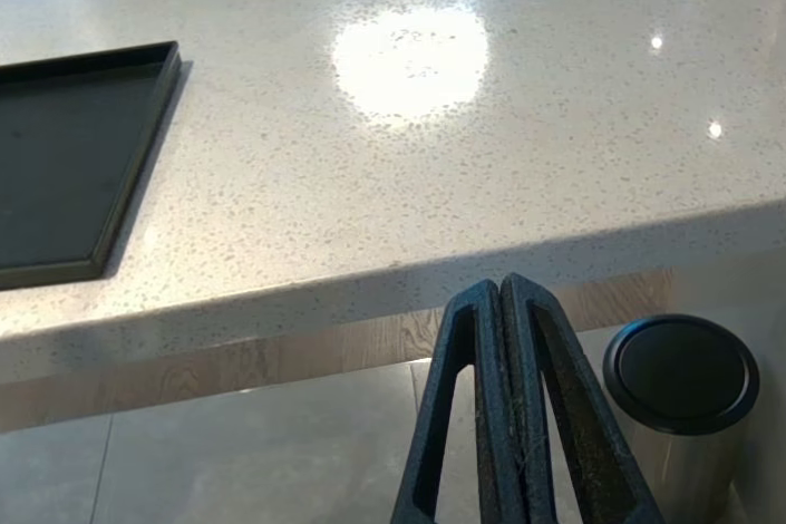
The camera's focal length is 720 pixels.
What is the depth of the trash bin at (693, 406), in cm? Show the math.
Actual span ≈ 26.4 cm
Opposite edges: (651, 317), (730, 483)
Span in pixels = √((730 − 651)² + (483 − 317)²) = 184 px
Distance from the camera = focal length × actual span / span in pixels = 720 × 26.4 / 184 = 103.3 cm
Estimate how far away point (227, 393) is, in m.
1.399
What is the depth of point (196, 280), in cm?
39.9
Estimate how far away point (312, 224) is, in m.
0.420
